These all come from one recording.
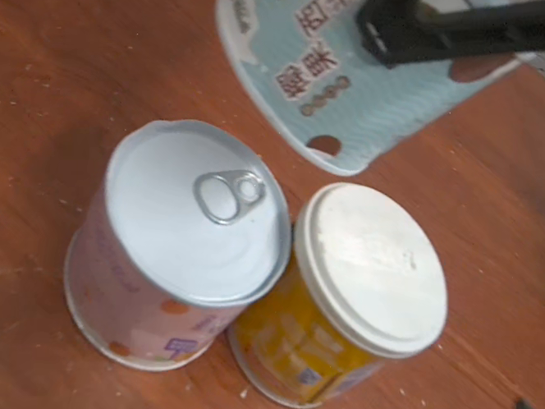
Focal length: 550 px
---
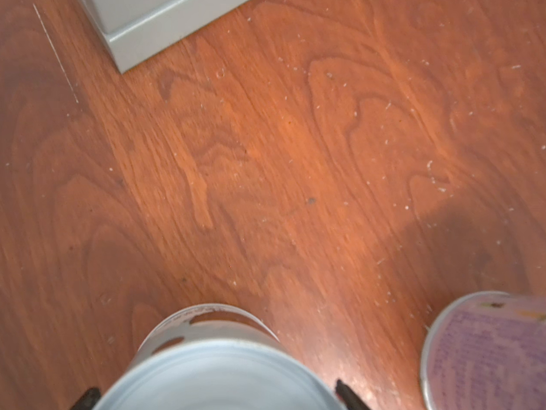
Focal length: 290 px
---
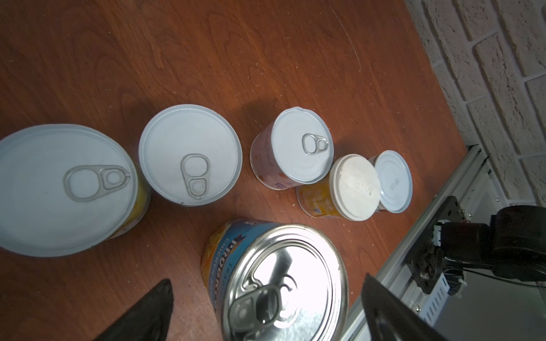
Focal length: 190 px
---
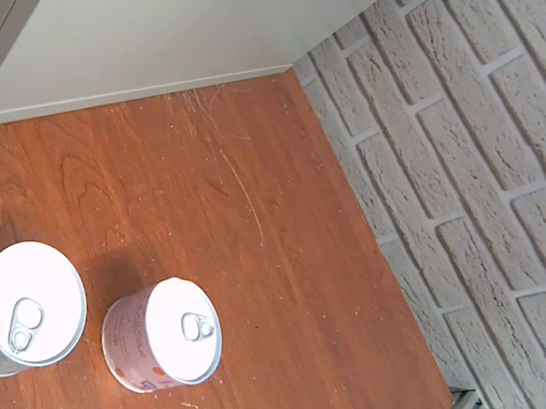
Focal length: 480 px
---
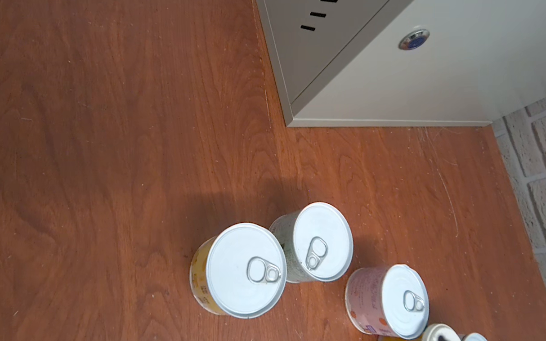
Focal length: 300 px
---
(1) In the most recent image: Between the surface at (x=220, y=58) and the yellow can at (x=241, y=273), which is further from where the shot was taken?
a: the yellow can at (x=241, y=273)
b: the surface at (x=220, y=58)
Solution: b
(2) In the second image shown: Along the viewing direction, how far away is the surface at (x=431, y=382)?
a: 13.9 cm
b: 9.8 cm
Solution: a
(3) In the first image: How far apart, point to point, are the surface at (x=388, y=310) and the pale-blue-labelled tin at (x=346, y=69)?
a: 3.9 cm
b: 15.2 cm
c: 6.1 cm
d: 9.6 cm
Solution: d
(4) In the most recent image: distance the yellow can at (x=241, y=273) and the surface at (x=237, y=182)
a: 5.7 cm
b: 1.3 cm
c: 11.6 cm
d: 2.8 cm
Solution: c
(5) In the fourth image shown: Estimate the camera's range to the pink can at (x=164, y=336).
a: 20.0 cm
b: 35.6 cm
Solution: b
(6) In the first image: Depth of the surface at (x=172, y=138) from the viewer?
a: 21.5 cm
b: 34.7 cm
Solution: a
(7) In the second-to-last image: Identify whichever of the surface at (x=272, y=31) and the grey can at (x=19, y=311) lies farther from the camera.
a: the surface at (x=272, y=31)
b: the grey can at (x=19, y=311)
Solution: a
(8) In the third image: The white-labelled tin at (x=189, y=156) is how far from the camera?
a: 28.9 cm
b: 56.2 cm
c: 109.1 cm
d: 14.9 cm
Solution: d
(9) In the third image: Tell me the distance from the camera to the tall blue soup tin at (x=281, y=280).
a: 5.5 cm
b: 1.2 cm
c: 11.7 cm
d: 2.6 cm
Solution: c
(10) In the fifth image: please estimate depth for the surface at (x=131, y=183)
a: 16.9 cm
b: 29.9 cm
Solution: b
